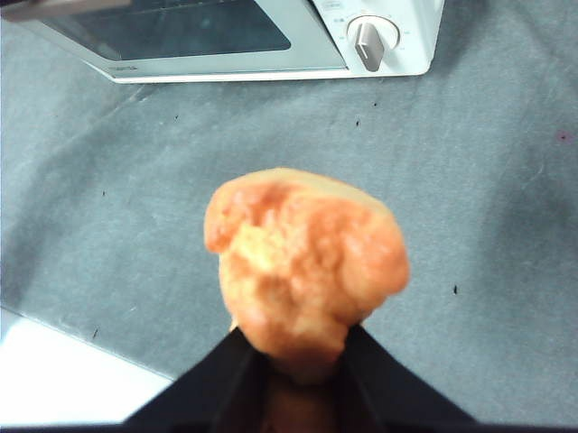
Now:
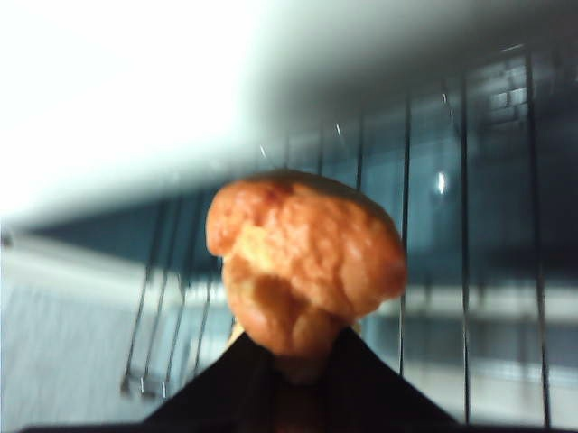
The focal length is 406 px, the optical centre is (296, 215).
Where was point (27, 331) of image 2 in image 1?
out of view
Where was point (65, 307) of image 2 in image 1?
[10, 97]
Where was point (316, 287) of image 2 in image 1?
moved
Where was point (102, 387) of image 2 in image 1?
[46, 145]
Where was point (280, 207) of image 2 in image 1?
moved
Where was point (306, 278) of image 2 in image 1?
moved
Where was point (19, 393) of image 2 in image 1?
out of view
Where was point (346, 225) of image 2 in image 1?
moved
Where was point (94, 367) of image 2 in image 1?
[39, 134]
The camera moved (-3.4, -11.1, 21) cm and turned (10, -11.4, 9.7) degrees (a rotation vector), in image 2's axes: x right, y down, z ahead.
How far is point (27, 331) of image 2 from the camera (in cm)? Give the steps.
Same point in image 1: out of view, so can't triangulate
Estimated depth ≈ 54.8 cm
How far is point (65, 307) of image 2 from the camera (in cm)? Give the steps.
Same point in image 1: (10, 97)
Lens distortion: small
With the camera's turn undone = (10, 97) rotated by (-10, 11.4, -9.7) degrees = (114, 216)
Parallax in y = 216 - 307 = -91 px
Pixels from centre = 216 - 215 = 1 px
Depth = (focal length × move down - pixels from centre × move ahead) / parallax = (406 × (-11.1) - 1 × 21) / (-91) = (-4506.6 - 21) / (-91) = -4527.6 / (-91) = 49.8 cm
